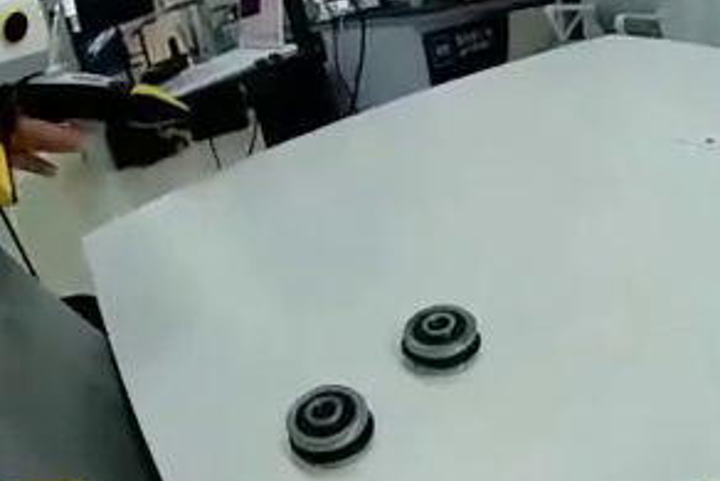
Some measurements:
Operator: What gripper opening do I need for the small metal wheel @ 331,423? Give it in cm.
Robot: 4.1 cm
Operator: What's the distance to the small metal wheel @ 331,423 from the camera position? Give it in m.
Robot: 0.240 m
